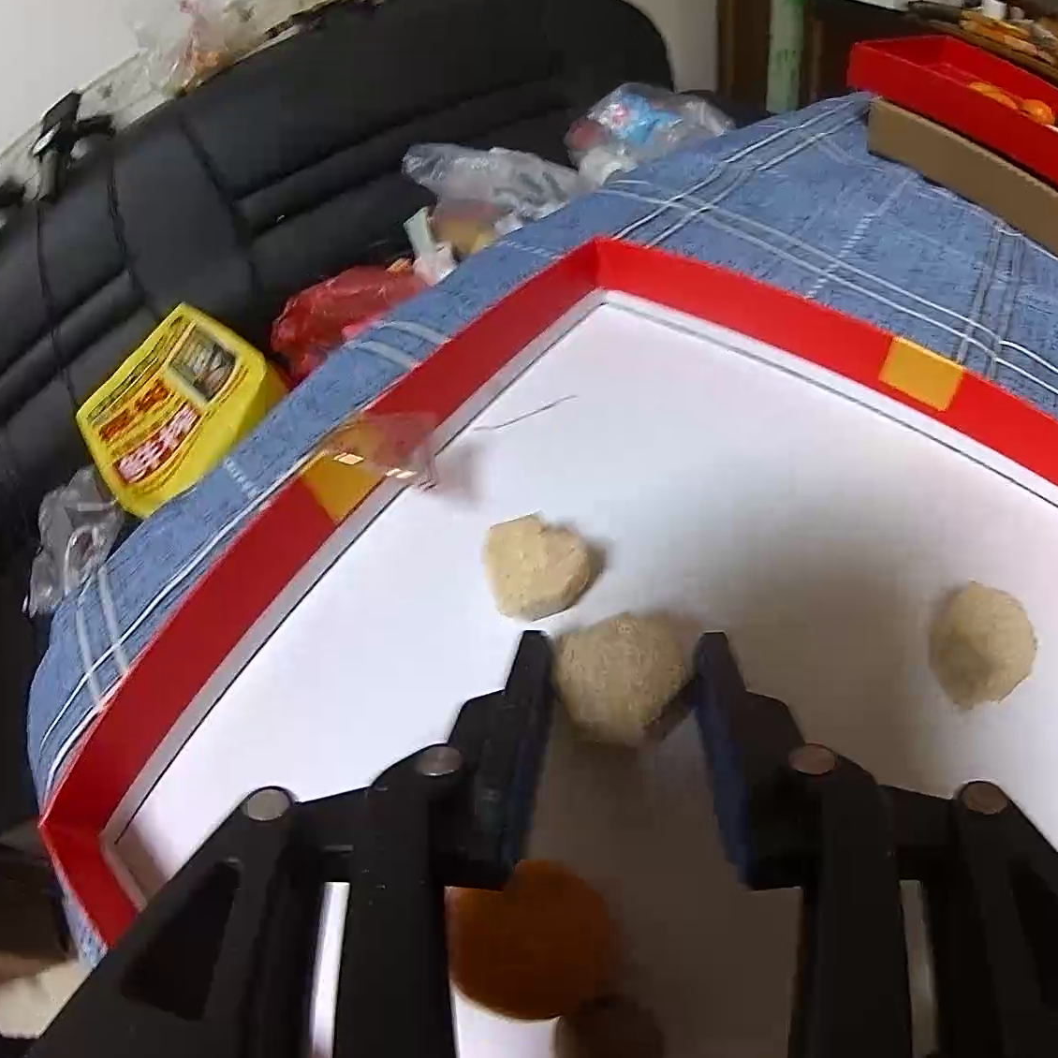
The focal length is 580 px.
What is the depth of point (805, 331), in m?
0.176
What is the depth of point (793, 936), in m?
0.092
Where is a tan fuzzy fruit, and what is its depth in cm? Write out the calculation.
Location: (623, 675)
Endpoints: (564, 702), (687, 657)
Span in pixels = sqrt((687 - 564)**2 + (702 - 657)**2) = 131 px
Real span ~ 2.6 cm
Depth = focal length * real span / span in pixels = 580 * 2.6 / 131 = 11.5 cm
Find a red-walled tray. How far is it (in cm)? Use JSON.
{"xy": [796, 310], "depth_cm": 17.3}
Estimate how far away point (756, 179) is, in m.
0.277
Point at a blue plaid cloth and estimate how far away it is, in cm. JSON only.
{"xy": [1030, 282], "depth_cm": 23.2}
